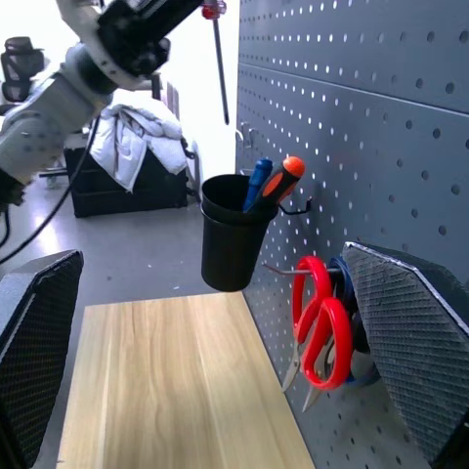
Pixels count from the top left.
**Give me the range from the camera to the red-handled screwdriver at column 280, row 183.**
36.2 cm.

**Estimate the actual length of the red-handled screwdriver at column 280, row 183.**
6.4 cm.

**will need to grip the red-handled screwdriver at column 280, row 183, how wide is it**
2.3 cm.

